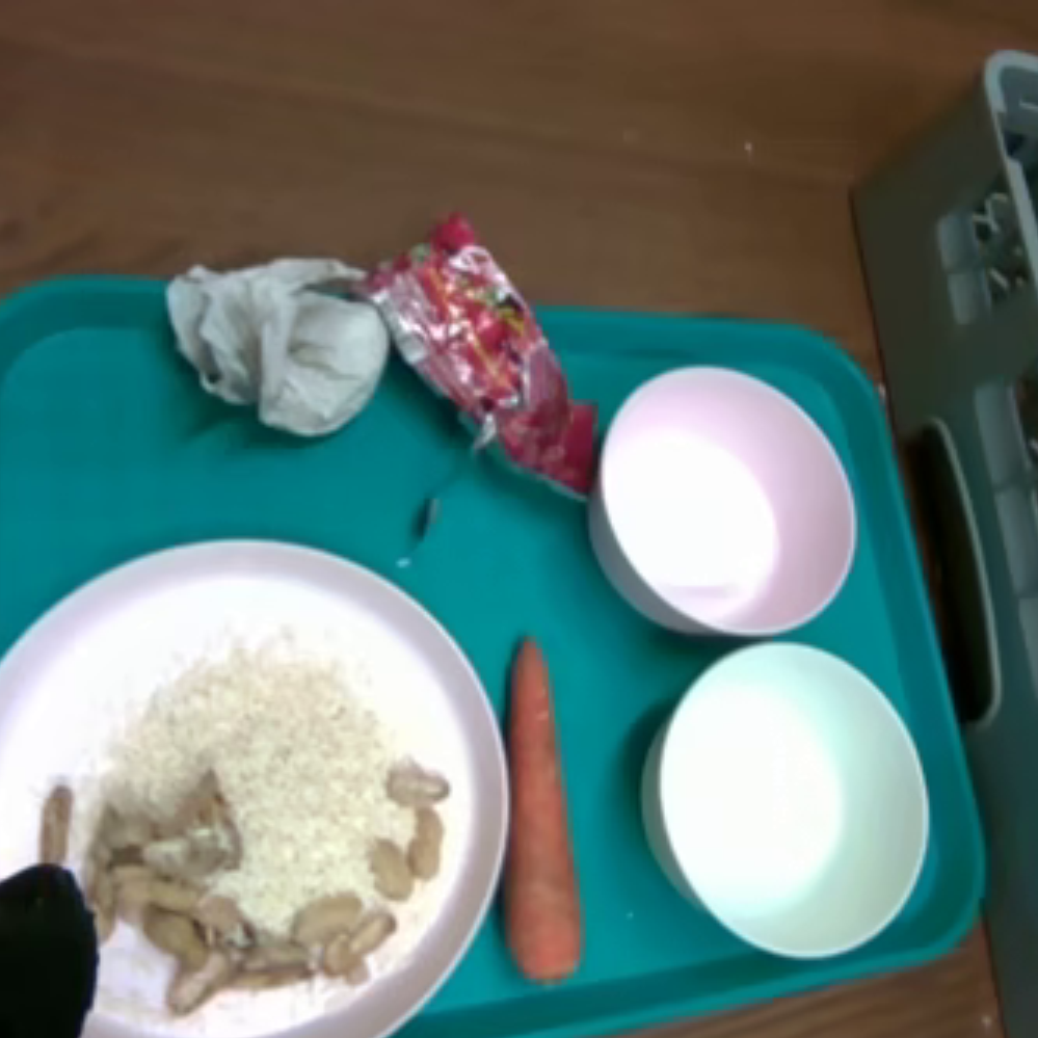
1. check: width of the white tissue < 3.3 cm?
nope
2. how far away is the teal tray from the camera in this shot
38.7 cm
